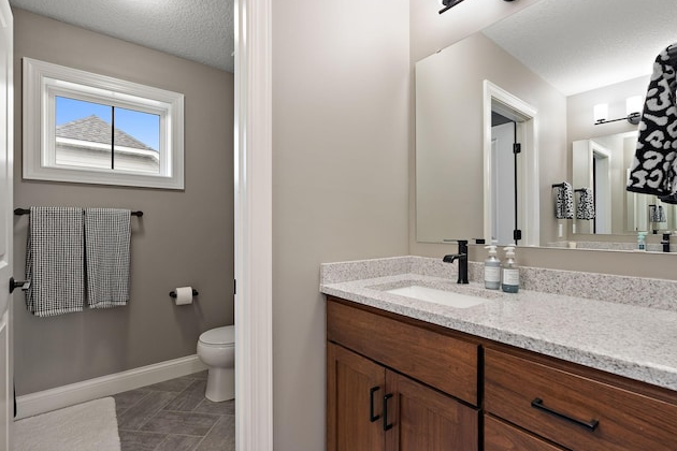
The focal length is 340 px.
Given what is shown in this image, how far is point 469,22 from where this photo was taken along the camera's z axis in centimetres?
154

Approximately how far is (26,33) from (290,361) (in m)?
2.45

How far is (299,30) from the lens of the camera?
1.37 meters

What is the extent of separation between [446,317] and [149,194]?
2306 mm

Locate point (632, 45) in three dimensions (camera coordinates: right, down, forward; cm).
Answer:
(95, -58, 110)

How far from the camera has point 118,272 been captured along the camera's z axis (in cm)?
230

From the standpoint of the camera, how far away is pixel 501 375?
839mm

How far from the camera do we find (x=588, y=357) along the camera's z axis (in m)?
0.68

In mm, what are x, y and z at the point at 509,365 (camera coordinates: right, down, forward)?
(412, 337, 823)

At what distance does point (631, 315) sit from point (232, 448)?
1807 millimetres

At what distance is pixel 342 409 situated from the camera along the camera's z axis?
4.40 ft

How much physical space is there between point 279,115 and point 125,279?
1.74 meters

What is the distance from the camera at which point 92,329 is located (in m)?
2.26

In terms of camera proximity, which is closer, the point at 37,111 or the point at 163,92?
the point at 37,111

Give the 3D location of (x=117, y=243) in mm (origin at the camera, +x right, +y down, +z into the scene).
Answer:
(-1470, 118, 2299)

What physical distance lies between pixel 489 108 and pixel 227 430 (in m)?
2.11

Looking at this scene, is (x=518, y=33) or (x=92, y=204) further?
(x=92, y=204)

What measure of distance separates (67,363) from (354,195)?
2123 millimetres

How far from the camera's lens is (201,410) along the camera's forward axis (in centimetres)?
209

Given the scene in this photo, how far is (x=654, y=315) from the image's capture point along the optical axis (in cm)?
97

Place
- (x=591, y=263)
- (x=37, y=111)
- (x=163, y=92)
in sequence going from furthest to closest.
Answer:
(x=163, y=92) → (x=37, y=111) → (x=591, y=263)

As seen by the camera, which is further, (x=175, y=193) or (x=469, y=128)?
(x=175, y=193)

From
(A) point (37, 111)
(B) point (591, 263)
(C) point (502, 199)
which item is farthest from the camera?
(A) point (37, 111)
